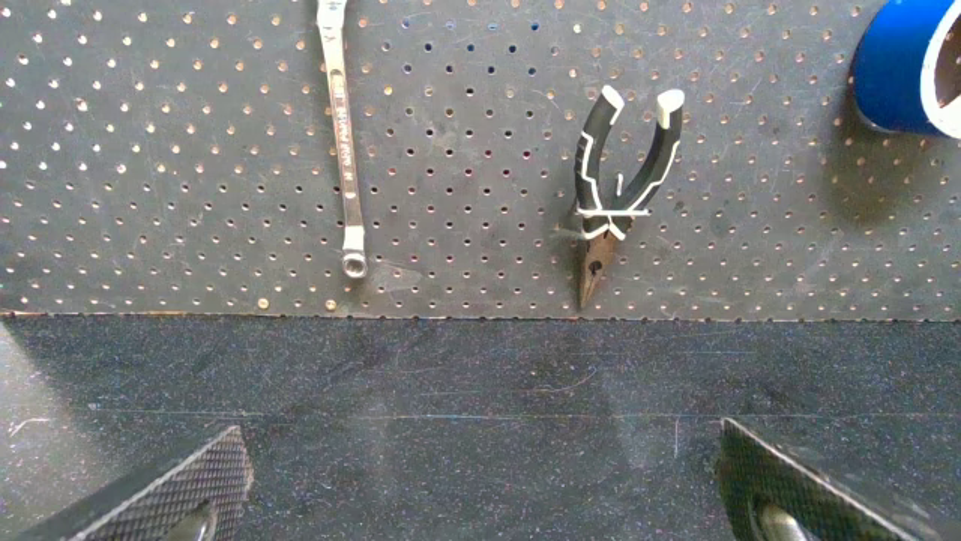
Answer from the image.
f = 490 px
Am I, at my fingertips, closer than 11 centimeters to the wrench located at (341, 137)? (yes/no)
No.
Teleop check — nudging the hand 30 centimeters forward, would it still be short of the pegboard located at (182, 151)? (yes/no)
No.
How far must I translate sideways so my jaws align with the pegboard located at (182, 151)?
Left: 8.1 inches.
